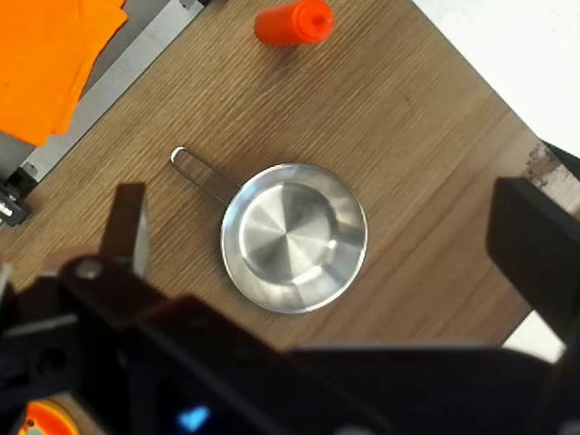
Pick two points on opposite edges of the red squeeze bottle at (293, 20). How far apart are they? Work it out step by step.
Actual size: about 3.4 cm
Edges: (292, 3), (296, 46)
Size in pixels = sqrt((296 - 292)^2 + (46 - 3)^2) = 43 px
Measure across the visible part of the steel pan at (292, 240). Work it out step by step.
Actual size: about 12.4 cm
Edges: (220, 241), (340, 180)
Size in pixels = sqrt((340 - 220)^2 + (241 - 180)^2) = 135 px
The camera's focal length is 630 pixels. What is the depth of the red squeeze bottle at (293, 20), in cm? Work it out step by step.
Distance = focal length * actual size / size in pixels = 630 * 3.4 / 43 = 49.8 cm
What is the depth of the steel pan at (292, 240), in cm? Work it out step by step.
Distance = focal length * actual size / size in pixels = 630 * 12.4 / 135 = 57.9 cm
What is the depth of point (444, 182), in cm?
61.6
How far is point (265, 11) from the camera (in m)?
0.55
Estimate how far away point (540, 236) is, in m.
0.14
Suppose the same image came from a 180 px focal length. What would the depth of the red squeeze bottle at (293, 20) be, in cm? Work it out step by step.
Distance = focal length * actual size / size in pixels = 180 * 3.4 / 43 = 14.2 cm
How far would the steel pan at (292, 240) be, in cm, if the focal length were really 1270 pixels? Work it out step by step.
Distance = focal length * actual size / size in pixels = 1270 * 12.4 / 135 = 116.7 cm
